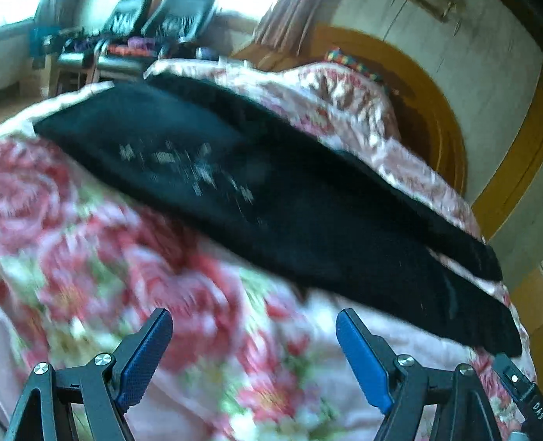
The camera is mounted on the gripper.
Give the depth of the floral bedspread at (x=103, y=251) relative to the camera.
5.0 inches.
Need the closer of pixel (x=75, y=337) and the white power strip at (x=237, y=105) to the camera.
No white power strip in view.
Taking depth into account, what's the distance between pixel (x=176, y=274) and pixel (x=118, y=113)?
7.3 inches.
